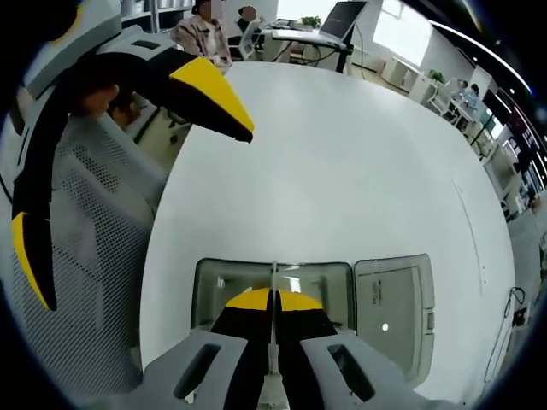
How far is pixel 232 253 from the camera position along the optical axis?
0.551 ft

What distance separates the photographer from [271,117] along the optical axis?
0.915ft

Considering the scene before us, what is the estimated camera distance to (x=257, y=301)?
8.8cm

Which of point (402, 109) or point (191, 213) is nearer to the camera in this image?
point (191, 213)

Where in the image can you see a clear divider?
(273, 272)

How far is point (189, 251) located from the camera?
16.5 centimetres

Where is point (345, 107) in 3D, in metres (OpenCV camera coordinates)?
(0.157, -0.225, 0.329)

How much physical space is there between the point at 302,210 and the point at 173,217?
0.472ft

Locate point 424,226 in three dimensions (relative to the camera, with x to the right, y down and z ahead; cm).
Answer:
(22.3, 2.6, 19.9)

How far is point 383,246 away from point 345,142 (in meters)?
0.174

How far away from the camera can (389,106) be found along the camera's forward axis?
38.5 cm

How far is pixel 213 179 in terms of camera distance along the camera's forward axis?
0.208m

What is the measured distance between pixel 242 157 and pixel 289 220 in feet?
0.348

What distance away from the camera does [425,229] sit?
7.76 inches

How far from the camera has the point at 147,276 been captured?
0.480 ft

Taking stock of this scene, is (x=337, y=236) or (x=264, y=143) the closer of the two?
(x=337, y=236)

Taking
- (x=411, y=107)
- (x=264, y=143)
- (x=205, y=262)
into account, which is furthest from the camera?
(x=411, y=107)

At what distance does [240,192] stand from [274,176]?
0.046 meters
